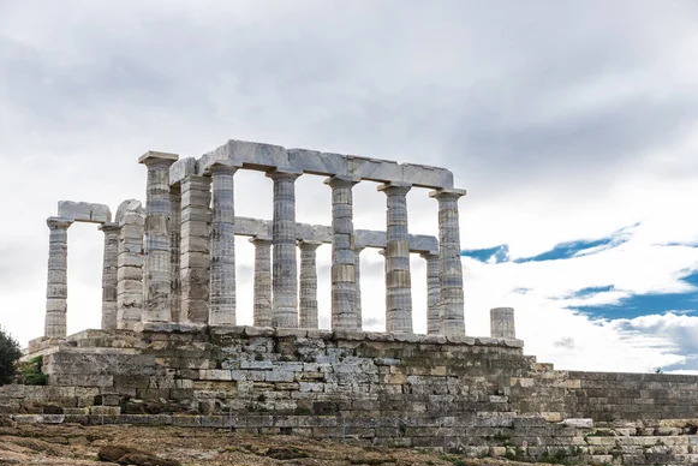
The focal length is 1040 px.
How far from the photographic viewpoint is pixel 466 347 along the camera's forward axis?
36627mm

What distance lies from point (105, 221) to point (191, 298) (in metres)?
8.49

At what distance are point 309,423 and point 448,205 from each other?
12981 mm

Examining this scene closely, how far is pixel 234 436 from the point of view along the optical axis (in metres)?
27.0

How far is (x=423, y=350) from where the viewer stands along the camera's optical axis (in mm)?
35536

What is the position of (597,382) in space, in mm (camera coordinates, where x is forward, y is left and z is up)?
(38966, -9304, -5596)

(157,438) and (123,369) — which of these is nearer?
(157,438)

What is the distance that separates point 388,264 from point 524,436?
8823 millimetres

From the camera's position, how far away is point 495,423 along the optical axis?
33.2 metres

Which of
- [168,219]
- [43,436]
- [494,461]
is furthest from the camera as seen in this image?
[168,219]

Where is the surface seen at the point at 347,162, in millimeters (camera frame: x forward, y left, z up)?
(37588, 43, 2537)

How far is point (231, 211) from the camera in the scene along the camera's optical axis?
3513cm

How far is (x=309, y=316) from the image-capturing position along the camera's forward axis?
44.5 metres

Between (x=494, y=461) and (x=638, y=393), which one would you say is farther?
(x=638, y=393)

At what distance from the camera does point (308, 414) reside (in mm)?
31468

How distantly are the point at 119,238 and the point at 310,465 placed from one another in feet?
66.0

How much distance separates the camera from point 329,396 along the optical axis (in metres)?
32.5

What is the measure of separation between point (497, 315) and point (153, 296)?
44.1ft

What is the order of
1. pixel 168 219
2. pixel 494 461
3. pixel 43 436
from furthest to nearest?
1. pixel 168 219
2. pixel 494 461
3. pixel 43 436

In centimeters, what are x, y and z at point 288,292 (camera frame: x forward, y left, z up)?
(3548, 205, -203)

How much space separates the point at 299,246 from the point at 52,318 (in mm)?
11033

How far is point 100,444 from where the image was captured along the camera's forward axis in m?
23.6

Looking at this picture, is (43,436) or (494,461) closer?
(43,436)
